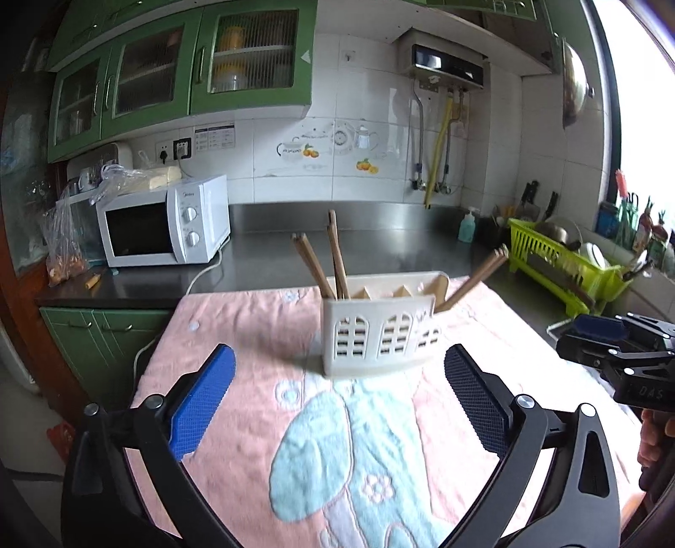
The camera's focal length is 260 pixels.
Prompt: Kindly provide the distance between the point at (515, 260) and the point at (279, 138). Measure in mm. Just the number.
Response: 1008

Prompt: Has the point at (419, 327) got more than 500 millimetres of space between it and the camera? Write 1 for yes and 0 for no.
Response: 0

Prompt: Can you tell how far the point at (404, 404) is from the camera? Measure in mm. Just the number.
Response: 329

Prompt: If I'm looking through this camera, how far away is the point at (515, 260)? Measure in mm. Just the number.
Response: 770

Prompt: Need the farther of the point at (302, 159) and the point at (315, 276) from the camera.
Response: point at (302, 159)

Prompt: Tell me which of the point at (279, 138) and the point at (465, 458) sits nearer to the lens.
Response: point at (465, 458)

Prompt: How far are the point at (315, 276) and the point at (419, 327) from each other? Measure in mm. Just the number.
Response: 170

